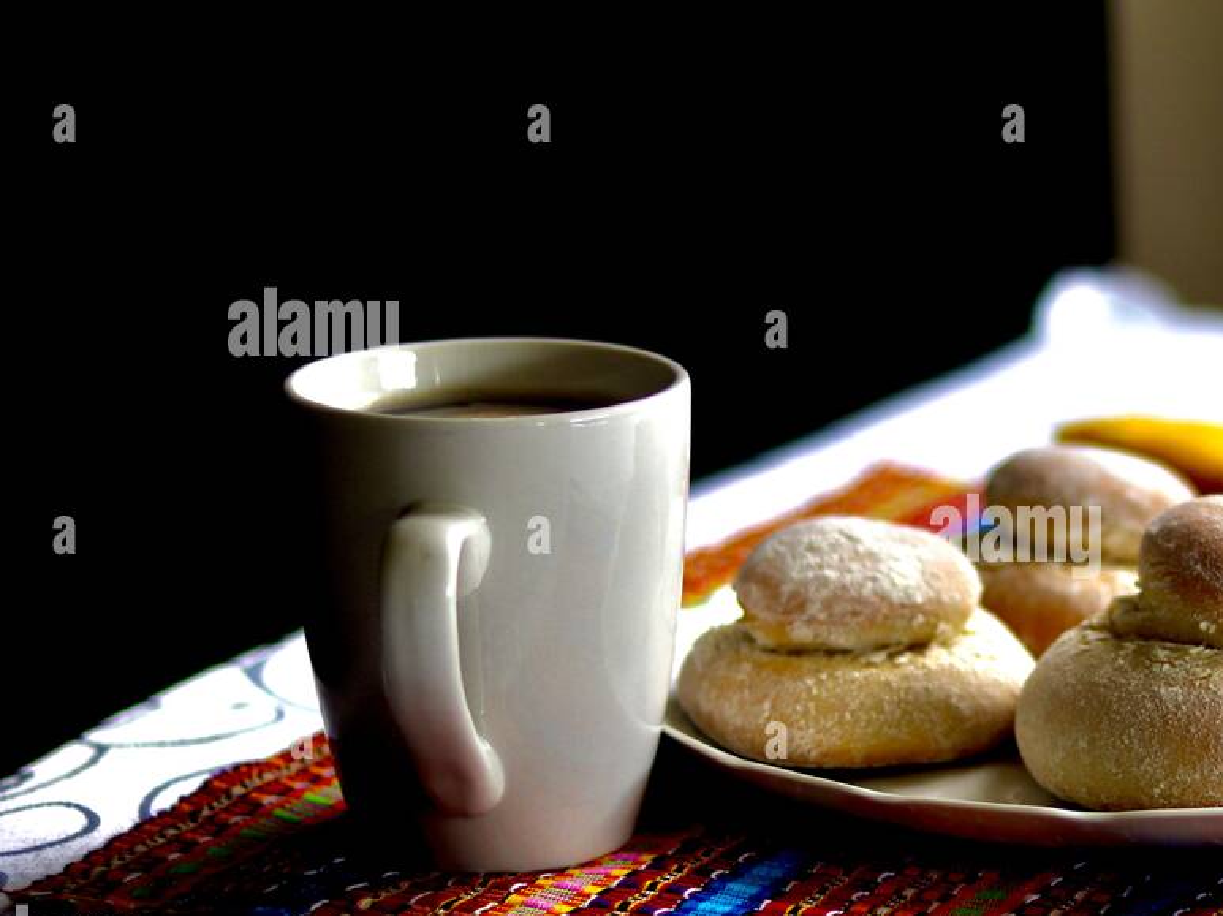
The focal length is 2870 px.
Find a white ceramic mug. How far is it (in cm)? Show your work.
Position in the image: (494, 586)
Edges: (494, 339), (502, 869)
Span in the image = √((502 - 494)² + (869 - 339)²) = 530 px
Physical span ≈ 11.3 cm
Distance = focal length · physical span / span in the image = 2870 · 11.3 / 530 = 61.2 cm
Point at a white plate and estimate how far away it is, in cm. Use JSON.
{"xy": [1045, 820], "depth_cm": 61.7}
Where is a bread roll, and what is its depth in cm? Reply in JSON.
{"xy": [1222, 723], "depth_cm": 61.8}
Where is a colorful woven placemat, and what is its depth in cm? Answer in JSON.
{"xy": [1132, 913], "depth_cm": 61.2}
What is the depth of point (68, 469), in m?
0.912
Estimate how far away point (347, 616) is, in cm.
60.5
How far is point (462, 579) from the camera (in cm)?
59.7
